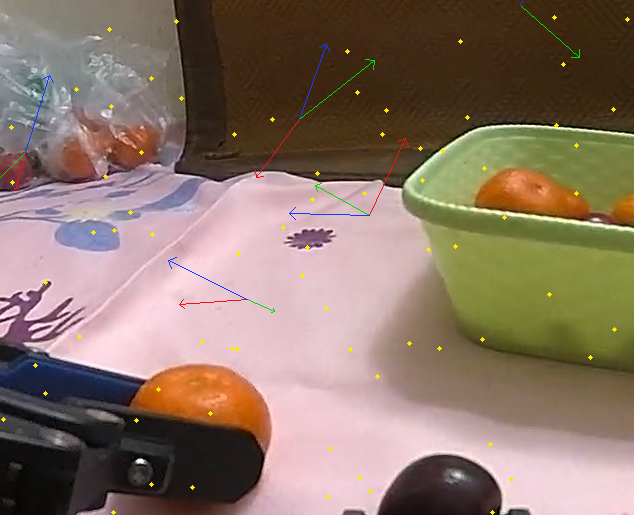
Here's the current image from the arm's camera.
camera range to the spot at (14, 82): 528mm
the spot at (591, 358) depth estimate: 218mm
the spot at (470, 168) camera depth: 312mm
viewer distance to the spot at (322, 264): 317mm
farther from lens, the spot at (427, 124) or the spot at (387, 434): the spot at (427, 124)
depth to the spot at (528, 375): 219mm
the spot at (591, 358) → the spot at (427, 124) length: 302mm
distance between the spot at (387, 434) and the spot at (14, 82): 464mm
